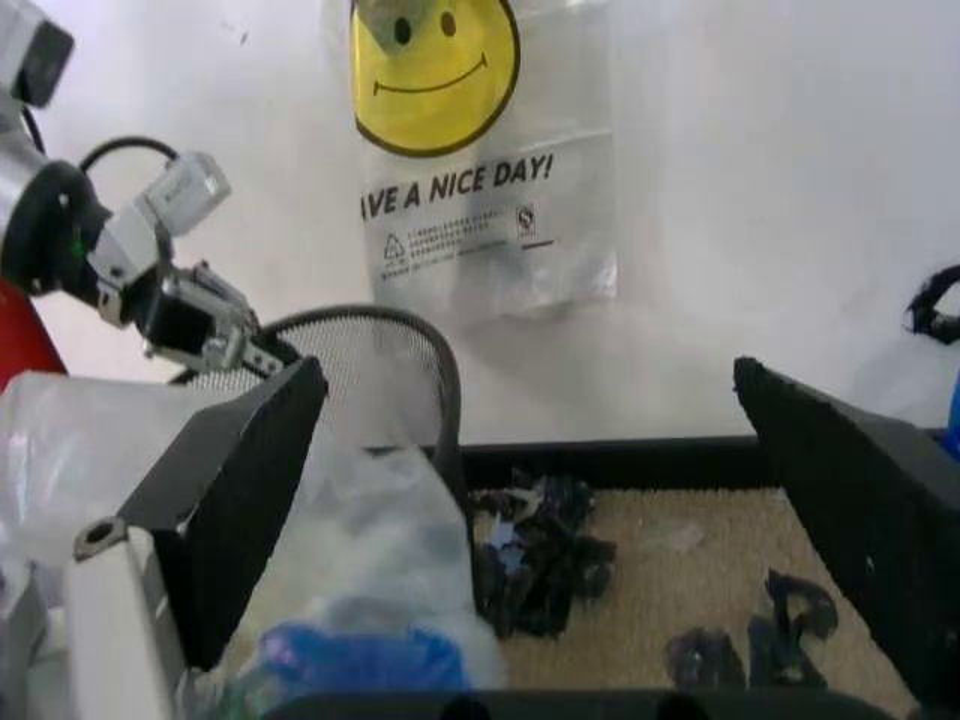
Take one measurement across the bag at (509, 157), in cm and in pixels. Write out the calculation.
Actual size ~ 22.0 cm
Endpoints: (361, 162), (611, 155)
Size in pixels = sqrt((611 - 361)**2 + (162 - 155)**2) = 250 px
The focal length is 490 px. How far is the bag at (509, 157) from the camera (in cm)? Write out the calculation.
Depth = focal length * actual size / size in pixels = 490 * 22.0 / 250 = 43.1 cm
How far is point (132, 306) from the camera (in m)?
0.315
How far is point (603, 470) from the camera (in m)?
0.574
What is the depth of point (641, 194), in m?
0.456
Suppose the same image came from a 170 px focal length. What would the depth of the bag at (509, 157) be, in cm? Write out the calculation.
Depth = focal length * actual size / size in pixels = 170 * 22.0 / 250 = 15.0 cm
